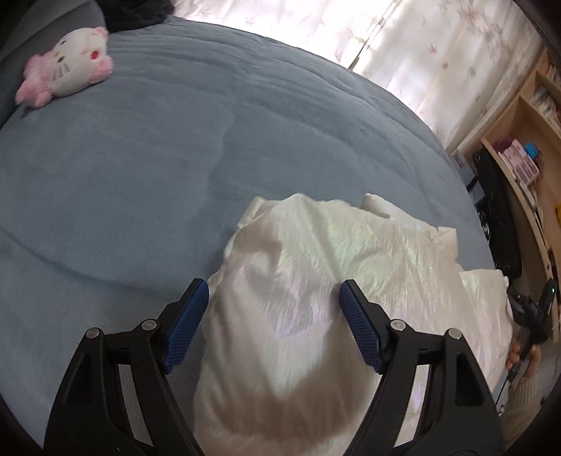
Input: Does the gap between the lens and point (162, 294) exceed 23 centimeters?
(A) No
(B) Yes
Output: (A)
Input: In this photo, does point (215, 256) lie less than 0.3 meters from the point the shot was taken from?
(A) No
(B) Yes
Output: (B)
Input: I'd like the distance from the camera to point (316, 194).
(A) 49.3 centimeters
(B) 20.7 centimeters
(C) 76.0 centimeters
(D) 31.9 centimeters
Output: (D)
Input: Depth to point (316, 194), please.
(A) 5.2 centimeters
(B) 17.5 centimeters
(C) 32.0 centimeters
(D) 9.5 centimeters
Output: (C)
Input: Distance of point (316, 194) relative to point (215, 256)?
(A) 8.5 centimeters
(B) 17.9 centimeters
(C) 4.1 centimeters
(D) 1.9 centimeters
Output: (B)
